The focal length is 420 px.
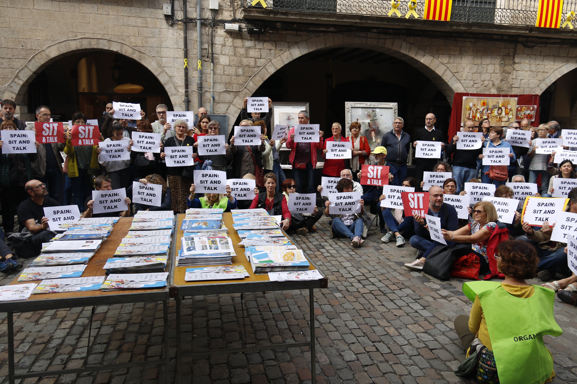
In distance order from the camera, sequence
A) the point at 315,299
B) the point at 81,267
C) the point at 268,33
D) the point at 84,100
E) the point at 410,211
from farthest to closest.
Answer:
the point at 84,100
the point at 268,33
the point at 410,211
the point at 315,299
the point at 81,267

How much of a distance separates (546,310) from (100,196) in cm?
549

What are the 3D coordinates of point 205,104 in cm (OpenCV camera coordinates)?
(-228, -241, 1159)

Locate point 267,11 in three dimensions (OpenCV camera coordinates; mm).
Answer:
(-551, -4827, 11263)

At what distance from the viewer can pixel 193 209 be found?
5.09 meters

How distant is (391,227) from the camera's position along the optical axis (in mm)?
7388

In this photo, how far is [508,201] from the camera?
6.11 m

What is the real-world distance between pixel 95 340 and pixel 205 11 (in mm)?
9616

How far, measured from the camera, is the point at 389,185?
7289 millimetres

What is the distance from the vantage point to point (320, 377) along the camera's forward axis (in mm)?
3394

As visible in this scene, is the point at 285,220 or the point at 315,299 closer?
the point at 315,299

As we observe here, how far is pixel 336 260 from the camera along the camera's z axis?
6.32 metres

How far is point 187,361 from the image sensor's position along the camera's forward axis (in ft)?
11.8

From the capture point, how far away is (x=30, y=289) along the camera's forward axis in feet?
8.85

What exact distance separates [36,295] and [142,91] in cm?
1293

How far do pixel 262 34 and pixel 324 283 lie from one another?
396 inches

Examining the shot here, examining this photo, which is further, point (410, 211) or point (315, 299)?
point (410, 211)

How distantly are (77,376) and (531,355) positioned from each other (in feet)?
11.1

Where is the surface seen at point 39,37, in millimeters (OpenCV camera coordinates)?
(-6073, -3771, 10286)

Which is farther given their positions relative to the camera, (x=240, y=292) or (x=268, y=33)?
(x=268, y=33)

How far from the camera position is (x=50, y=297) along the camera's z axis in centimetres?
259

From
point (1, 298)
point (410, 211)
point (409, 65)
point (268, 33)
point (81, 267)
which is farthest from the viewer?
point (409, 65)

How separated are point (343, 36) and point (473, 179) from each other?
22.1 feet
